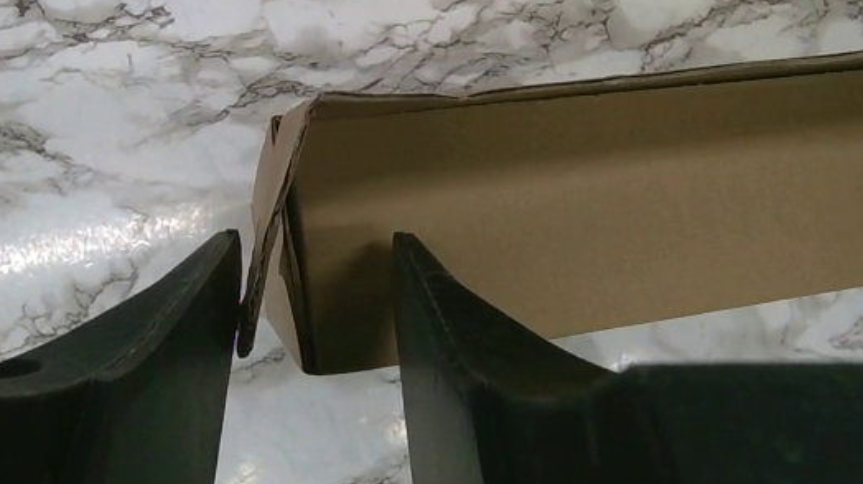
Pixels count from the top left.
Prompt: I need the distance from the fingertips to the box seen at x=552, y=211. Round it. Write numbers in words.
Response: six centimetres

